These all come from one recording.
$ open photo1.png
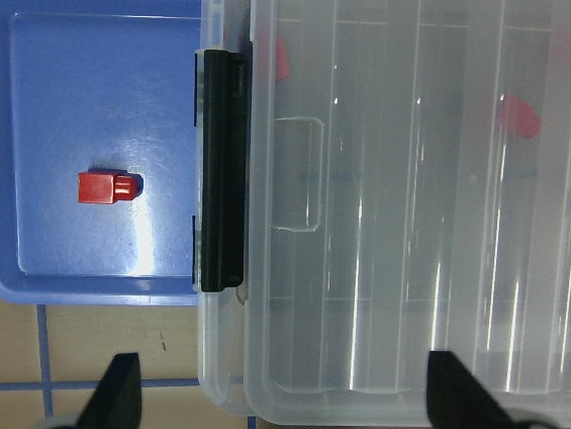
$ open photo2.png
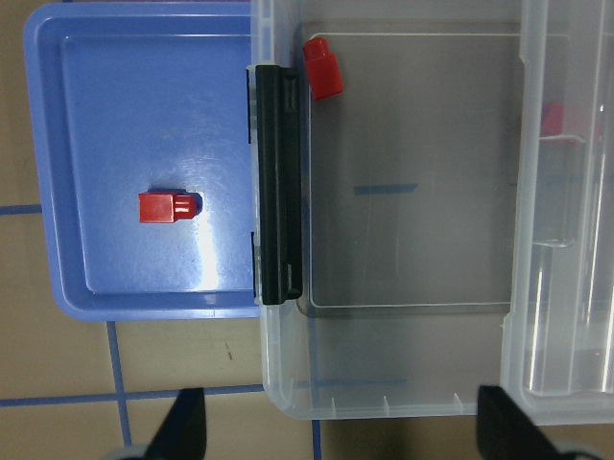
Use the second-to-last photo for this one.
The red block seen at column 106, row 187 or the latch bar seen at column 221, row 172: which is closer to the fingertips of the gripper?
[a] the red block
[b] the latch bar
[b]
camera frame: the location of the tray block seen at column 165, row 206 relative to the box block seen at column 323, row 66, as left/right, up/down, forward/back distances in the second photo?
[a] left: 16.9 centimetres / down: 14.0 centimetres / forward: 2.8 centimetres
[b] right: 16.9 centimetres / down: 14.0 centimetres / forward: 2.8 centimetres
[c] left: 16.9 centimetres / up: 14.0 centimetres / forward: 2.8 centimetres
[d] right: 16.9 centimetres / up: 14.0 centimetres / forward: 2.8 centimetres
[a]
